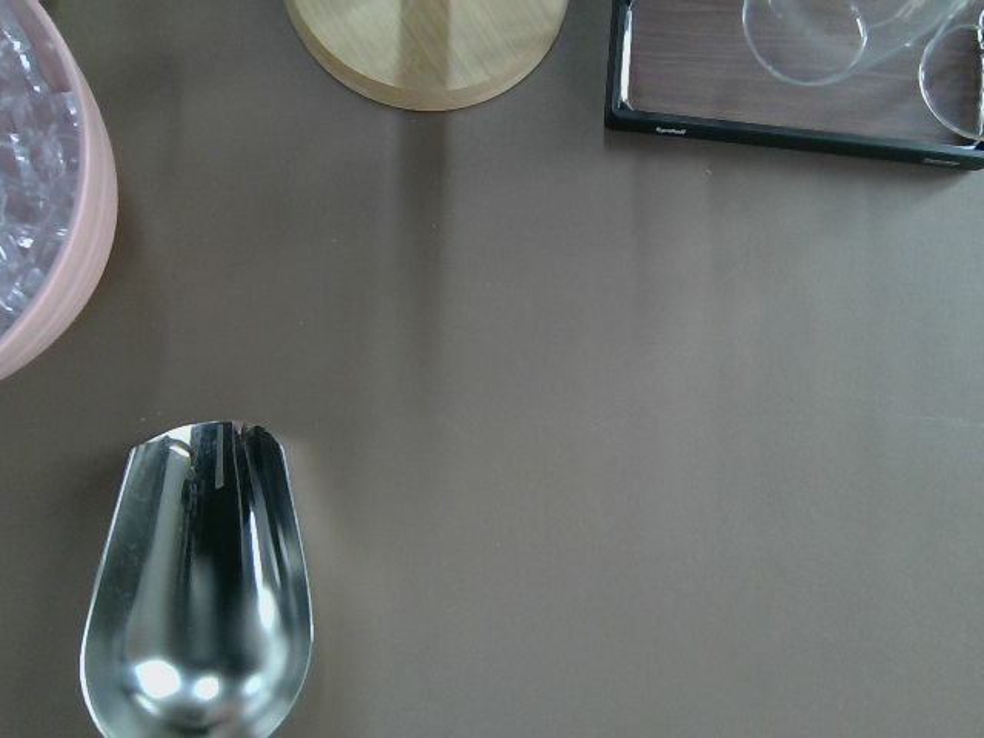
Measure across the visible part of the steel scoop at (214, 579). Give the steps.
Real span ≈ 8.8 cm
Edges: (97, 579), (306, 579)
Span in pixels = 306 - 97 = 209 px
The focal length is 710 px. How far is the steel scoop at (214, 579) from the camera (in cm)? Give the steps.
Distance from the camera = focal length · real span / span in pixels = 710 · 8.8 / 209 = 29.9 cm
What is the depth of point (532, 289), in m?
0.359
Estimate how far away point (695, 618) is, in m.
0.350
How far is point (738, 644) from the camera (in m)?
0.350
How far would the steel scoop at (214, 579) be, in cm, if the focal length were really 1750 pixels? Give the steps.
Distance from the camera = focal length · real span / span in pixels = 1750 · 8.8 / 209 = 73.7 cm
